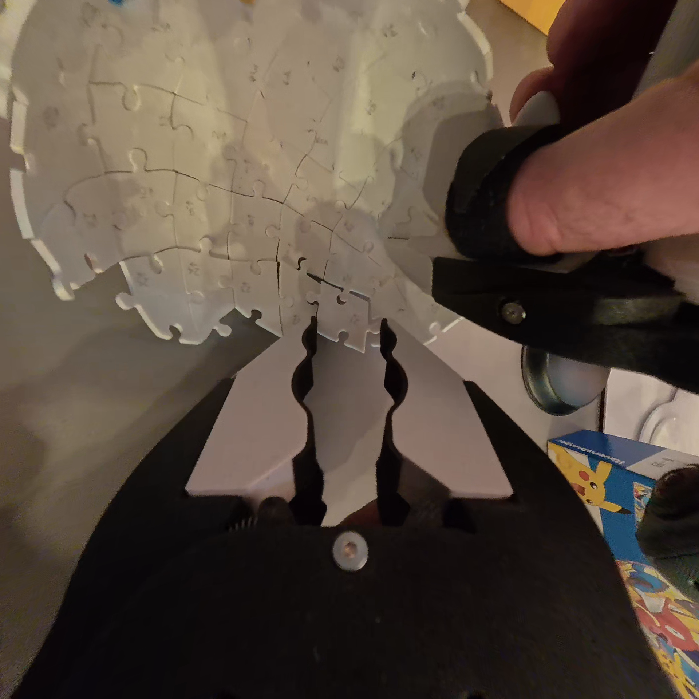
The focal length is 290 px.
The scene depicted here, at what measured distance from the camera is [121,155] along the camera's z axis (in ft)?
0.301

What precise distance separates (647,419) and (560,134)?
31.5 cm

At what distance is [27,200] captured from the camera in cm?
6.7

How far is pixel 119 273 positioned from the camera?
0.431 feet

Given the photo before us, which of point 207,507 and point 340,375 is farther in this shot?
point 340,375

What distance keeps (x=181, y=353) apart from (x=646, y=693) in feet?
0.539

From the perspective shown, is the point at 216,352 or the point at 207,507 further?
the point at 216,352

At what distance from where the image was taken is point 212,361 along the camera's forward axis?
0.146 meters

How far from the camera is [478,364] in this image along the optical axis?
20.4cm

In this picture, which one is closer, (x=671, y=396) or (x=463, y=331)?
(x=463, y=331)

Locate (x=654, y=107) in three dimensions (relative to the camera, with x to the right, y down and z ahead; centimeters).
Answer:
(4.8, -3.8, 4.6)

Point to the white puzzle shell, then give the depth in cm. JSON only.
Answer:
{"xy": [226, 151], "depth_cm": 12.0}

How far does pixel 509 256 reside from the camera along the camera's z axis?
0.253ft

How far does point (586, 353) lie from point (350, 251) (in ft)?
0.390

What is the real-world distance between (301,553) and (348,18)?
0.453ft

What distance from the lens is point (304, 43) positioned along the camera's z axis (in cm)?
9.5

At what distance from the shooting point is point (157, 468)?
2.61 inches

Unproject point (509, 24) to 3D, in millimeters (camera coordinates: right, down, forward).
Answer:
(107, -218, 197)
